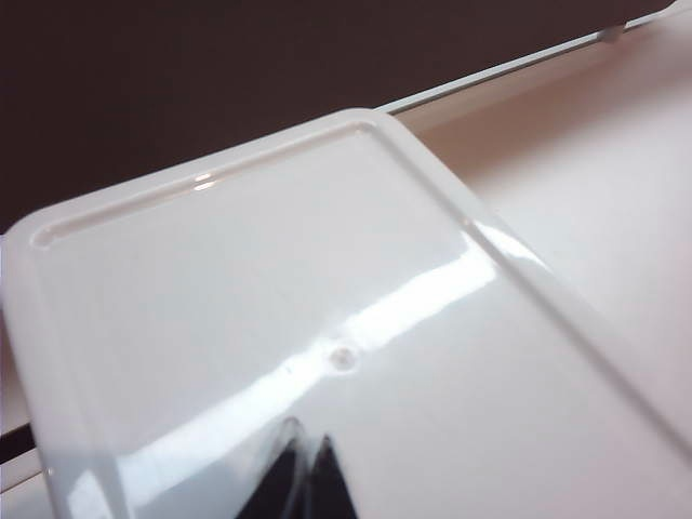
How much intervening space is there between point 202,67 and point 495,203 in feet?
0.73

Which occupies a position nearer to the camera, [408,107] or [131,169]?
[131,169]

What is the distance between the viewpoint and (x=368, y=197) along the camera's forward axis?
5.80 inches

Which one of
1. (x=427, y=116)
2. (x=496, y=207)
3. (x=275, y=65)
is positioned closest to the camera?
(x=275, y=65)

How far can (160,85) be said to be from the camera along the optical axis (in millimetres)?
278

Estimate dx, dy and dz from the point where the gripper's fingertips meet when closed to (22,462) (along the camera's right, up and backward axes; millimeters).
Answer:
(-155, -61, -147)

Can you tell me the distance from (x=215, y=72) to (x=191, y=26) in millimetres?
32

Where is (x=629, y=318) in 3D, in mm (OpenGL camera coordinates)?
(176, -37, -316)

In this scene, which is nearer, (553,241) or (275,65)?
(275,65)

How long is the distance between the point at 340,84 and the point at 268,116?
0.06 metres

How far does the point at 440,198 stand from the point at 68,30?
201 millimetres

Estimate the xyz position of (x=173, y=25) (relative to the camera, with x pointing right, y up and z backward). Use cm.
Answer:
(-9.4, 12.2, -25.6)

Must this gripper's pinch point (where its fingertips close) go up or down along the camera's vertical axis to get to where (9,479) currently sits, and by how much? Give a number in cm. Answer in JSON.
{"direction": "down", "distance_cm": 6.8}

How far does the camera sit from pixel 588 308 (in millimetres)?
313

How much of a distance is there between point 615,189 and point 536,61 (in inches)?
7.14

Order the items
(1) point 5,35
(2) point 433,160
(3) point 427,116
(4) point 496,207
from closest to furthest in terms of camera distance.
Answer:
1. (2) point 433,160
2. (1) point 5,35
3. (4) point 496,207
4. (3) point 427,116

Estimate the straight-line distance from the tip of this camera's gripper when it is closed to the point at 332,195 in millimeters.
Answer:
78

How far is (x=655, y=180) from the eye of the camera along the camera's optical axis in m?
0.40

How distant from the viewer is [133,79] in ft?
0.87

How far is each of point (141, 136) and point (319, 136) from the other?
18.4cm

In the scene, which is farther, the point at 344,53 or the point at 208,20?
the point at 344,53

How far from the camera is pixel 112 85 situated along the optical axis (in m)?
0.26

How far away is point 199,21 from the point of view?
10.32 inches

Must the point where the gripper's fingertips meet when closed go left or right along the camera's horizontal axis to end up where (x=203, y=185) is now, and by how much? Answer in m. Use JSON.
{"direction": "left", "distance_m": 0.036}

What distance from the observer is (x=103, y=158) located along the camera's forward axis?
0.964 feet

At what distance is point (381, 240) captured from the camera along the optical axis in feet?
0.45

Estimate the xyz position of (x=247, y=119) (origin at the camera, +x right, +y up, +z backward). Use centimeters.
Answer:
(-7.3, 9.5, -33.0)
